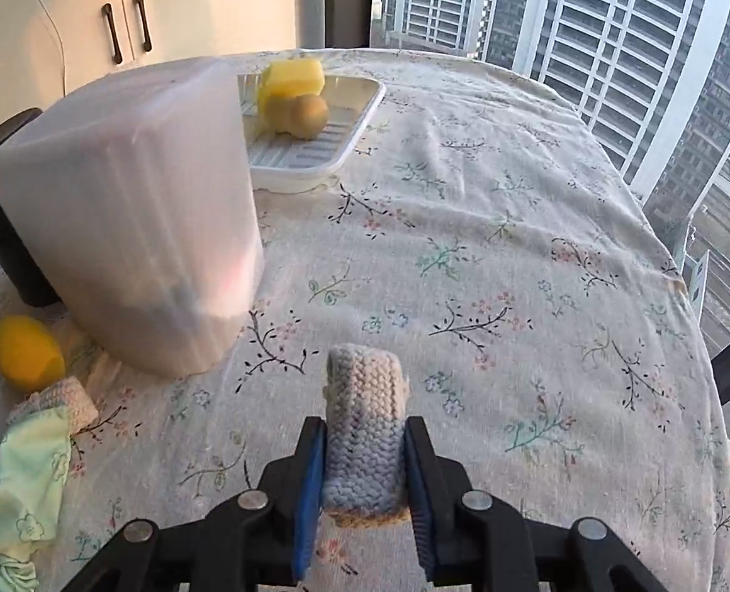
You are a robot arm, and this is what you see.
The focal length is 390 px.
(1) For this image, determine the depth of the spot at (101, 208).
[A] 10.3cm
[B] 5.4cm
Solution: A
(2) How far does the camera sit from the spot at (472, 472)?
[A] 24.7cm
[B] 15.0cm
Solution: B
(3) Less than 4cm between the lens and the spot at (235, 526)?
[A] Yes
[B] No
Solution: B
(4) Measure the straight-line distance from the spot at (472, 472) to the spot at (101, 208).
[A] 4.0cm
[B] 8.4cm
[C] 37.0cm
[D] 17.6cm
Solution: D
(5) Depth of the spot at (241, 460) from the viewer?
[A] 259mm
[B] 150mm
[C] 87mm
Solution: B
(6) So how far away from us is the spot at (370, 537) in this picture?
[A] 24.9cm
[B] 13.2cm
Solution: B
